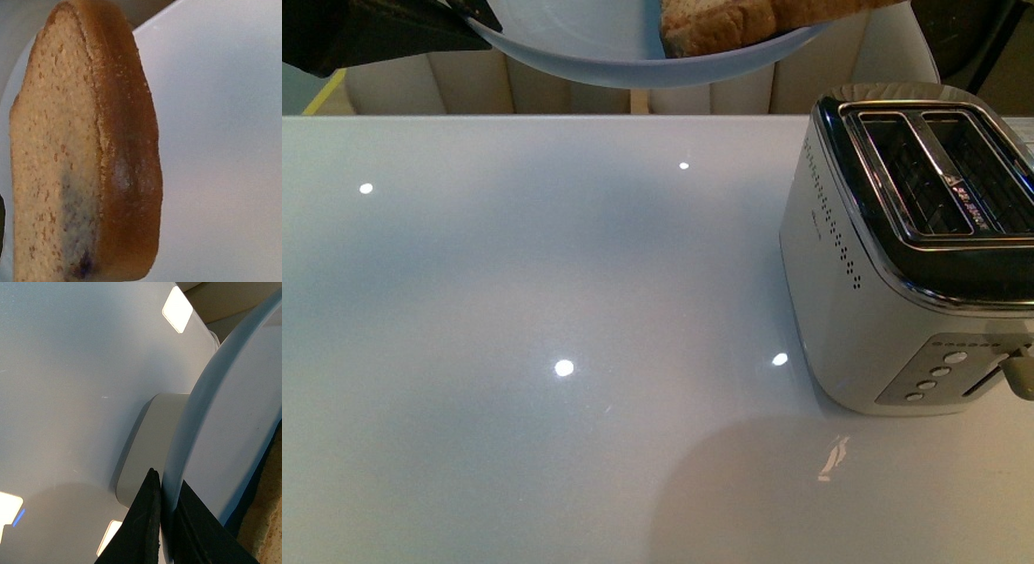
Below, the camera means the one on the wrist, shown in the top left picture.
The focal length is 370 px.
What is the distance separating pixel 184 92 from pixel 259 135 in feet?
0.536

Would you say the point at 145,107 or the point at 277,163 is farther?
the point at 277,163

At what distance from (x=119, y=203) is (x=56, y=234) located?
0.044 m

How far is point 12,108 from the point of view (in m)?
0.210

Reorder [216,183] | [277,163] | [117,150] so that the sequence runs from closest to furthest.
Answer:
[117,150] < [277,163] < [216,183]

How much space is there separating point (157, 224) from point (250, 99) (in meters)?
0.442

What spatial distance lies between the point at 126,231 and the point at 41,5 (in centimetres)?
16.8

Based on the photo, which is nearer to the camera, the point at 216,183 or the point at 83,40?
the point at 83,40

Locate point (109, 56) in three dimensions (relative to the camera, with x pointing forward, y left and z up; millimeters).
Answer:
(105, 9, 24)

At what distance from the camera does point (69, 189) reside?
0.119m

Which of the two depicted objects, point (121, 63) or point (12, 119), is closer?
point (121, 63)

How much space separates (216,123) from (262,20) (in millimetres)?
159

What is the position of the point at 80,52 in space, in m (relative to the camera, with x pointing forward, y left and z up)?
(0.113, 0.019, 0.027)

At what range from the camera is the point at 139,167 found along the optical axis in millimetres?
98

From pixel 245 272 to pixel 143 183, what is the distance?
416mm

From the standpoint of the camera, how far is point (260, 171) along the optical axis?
47.7 centimetres

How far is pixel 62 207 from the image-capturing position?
0.411 feet

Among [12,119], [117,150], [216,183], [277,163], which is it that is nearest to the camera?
[117,150]

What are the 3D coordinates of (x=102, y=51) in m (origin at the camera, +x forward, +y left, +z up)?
(0.106, 0.011, 0.026)

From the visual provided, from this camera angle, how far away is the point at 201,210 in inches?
21.05

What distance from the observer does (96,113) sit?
102 millimetres

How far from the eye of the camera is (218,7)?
594mm

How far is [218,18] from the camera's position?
0.589m
